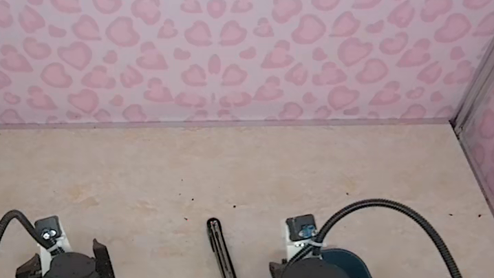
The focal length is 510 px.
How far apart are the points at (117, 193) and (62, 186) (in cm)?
12.7
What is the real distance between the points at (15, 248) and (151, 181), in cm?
31.2
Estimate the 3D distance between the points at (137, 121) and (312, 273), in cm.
77.6
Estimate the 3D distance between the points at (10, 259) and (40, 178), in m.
0.204
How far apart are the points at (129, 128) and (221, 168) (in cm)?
25.5
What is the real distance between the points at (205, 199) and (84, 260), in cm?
46.5
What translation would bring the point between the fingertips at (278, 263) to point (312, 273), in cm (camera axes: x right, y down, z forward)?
0.2, -2.8, -20.8
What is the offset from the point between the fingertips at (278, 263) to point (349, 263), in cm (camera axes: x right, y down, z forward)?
15.4, 2.7, 14.6
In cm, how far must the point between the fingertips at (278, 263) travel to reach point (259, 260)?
22.9
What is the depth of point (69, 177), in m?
1.137
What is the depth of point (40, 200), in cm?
110.5
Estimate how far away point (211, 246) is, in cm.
101.2
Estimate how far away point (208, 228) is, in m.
1.024
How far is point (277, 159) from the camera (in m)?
1.173
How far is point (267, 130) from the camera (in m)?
1.232
